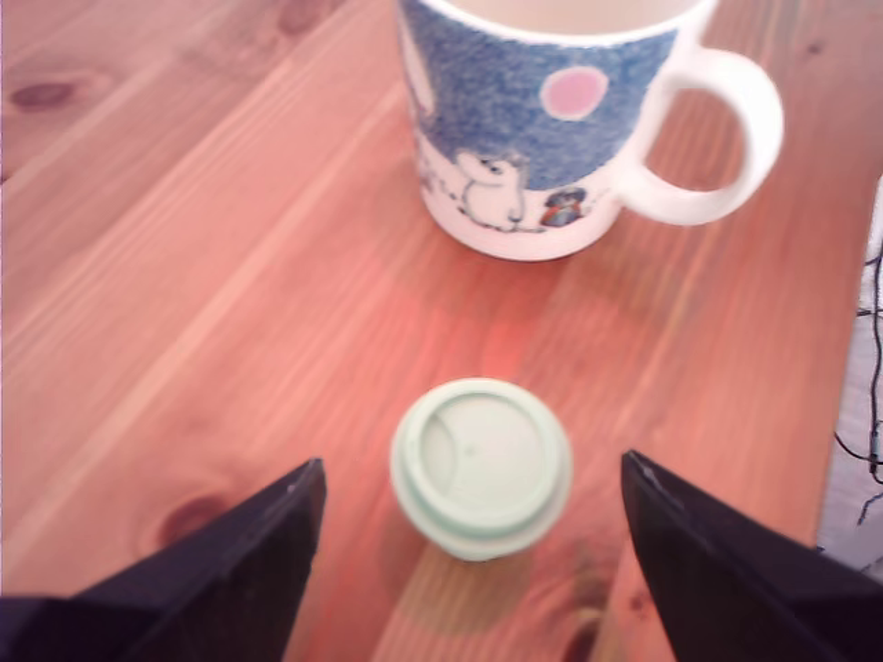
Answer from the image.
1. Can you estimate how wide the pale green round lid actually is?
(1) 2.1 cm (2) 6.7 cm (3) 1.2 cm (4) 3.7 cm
4
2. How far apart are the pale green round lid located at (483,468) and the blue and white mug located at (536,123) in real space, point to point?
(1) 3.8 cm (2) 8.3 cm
2
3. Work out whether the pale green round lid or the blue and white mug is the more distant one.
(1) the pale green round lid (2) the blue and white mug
2
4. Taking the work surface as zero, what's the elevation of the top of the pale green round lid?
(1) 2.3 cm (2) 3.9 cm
2
